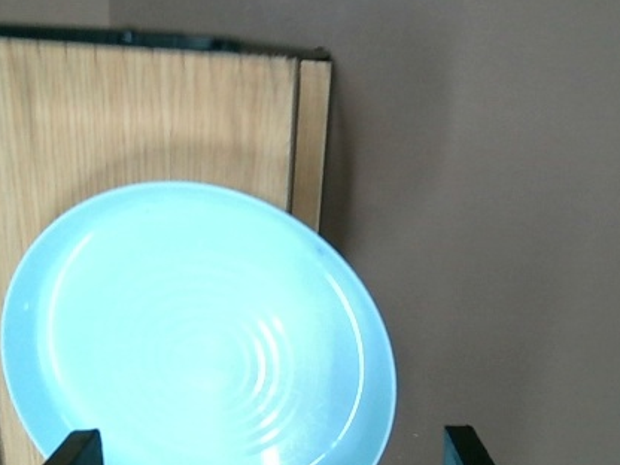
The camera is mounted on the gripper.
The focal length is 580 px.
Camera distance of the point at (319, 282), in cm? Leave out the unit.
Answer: 24.8
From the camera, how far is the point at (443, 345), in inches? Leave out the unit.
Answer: 17.2
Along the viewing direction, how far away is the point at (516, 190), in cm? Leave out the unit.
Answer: 39.4
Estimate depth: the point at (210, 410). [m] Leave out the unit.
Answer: 0.281
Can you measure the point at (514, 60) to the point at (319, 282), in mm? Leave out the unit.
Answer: 222
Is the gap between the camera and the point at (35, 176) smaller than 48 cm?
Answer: Yep
